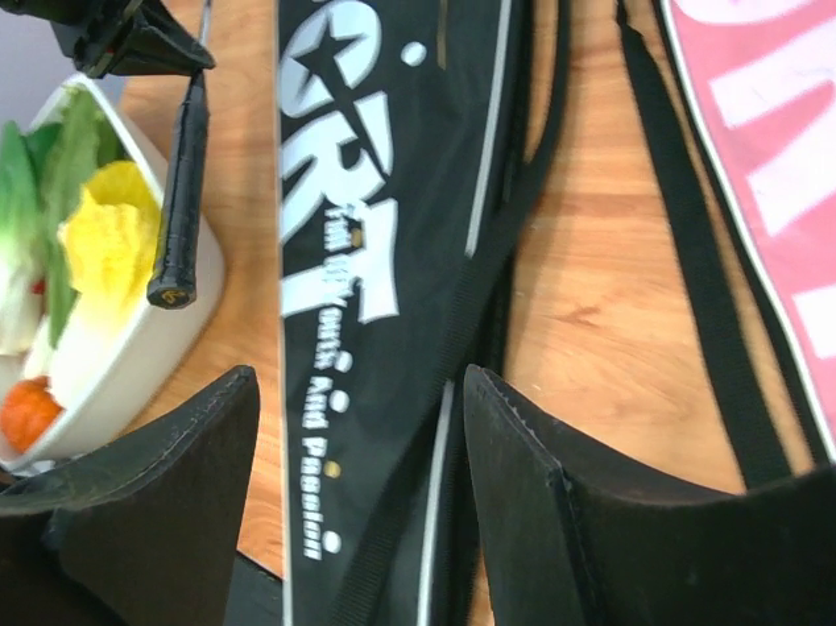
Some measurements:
**Need to move the gripper away from the glossy black handle near (170, 293) — which way sideways should it go?
(A) right
(B) left**
A

**Which horizontal direction in the frame leads the bag near (410, 187) to the glossy black handle near (170, 293)?
(A) left
(B) right**
A

**To bring the bag near (410, 187) over to the glossy black handle near (170, 293), does the robot need to move it down or up in the image?
(A) down
(B) up**
A

